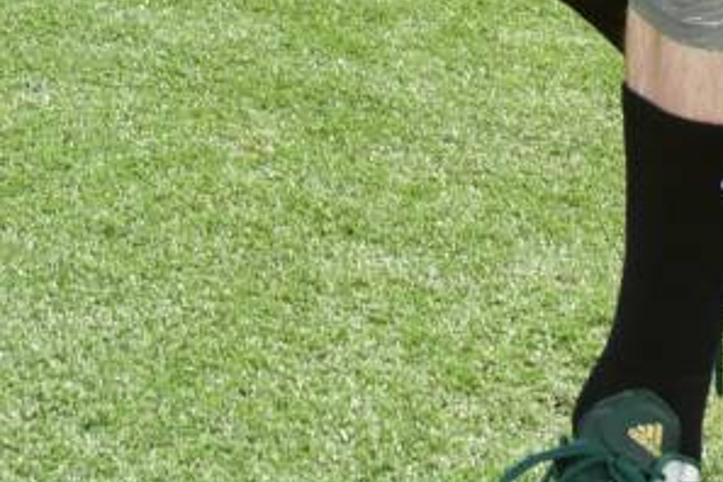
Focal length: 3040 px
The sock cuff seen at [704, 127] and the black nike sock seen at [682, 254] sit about 0.3 ft from each other.
